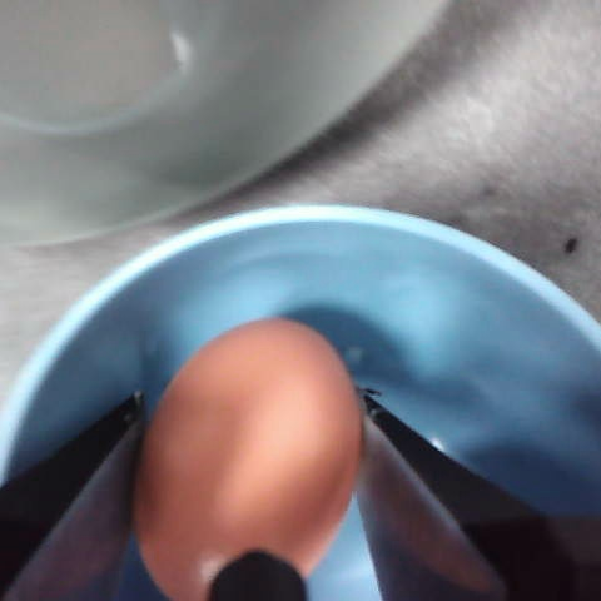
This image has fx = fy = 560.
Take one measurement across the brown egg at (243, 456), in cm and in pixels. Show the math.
Physical span ≈ 4.5 cm
Endpoints: (135, 483), (360, 428)
Span in pixels = √((360 − 135)² + (483 − 428)²) = 232 px
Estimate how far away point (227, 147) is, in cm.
15.1
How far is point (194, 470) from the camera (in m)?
0.098
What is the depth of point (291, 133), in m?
0.147
